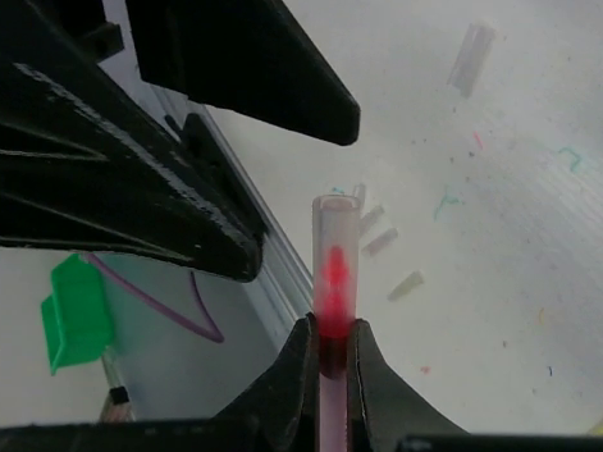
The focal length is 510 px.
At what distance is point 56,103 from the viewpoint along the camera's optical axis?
3.50 inches

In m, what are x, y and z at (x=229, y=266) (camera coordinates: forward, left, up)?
(0.104, 0.014, -0.008)

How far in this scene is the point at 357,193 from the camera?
407 mm

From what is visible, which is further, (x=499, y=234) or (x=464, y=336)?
(x=464, y=336)

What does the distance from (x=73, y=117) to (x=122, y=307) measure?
82.4cm

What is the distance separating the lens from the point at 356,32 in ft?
1.307

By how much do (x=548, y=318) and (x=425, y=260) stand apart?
9.5cm

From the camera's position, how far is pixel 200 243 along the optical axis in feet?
0.337

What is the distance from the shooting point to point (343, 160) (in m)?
0.420

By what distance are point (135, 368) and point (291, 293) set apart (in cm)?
46.0

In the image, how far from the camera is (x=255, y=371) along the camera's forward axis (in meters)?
0.543

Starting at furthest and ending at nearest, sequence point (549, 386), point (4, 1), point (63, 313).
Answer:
point (63, 313) → point (549, 386) → point (4, 1)

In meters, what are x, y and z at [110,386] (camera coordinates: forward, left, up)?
(0.940, 0.345, -0.290)

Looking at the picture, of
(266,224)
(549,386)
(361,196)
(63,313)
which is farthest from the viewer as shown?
(63,313)

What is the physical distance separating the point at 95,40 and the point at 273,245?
1.168 feet

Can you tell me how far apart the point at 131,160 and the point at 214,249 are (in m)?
0.023

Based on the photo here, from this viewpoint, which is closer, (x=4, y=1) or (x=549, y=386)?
(x=4, y=1)

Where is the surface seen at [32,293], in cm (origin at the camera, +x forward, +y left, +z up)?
(106.2, 54.5, -13.8)

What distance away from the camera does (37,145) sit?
0.099 metres

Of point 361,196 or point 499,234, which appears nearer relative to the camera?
point 499,234

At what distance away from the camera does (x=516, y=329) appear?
302mm

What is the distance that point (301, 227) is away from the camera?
0.470 meters

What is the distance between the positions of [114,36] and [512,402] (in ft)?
0.966
